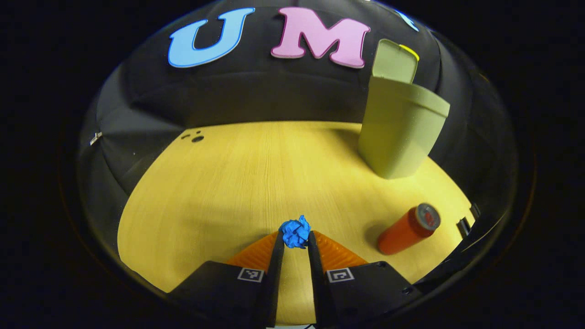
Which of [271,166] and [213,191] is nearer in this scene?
[213,191]

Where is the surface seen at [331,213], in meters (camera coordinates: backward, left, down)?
(-0.257, -0.071, 0.096)

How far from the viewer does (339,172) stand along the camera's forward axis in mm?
357

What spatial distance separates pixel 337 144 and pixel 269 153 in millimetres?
231

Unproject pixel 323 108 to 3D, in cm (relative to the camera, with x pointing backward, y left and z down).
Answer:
(-55.2, -12.2, -28.4)

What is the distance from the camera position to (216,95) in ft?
1.39

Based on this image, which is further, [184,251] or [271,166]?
[271,166]

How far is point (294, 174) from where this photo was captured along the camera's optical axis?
0.34 meters

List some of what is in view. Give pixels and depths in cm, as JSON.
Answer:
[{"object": "orange pop can", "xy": [406, 229], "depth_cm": 13.7}, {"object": "wooden table", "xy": [238, 178], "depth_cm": 32.0}, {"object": "pale green bin", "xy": [397, 130], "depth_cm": 26.4}, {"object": "blue crumpled paper ball", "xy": [295, 231], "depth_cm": 13.2}]

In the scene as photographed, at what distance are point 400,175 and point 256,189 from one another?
385 mm

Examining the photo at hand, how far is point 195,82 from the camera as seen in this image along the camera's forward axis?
0.34 meters

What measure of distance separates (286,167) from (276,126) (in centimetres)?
28.1

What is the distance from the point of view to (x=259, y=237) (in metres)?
0.21

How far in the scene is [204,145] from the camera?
43.6 centimetres

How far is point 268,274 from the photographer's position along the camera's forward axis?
0.06 meters

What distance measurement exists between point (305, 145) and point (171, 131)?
24.63 inches

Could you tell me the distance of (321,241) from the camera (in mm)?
112

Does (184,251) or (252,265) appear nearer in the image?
(252,265)
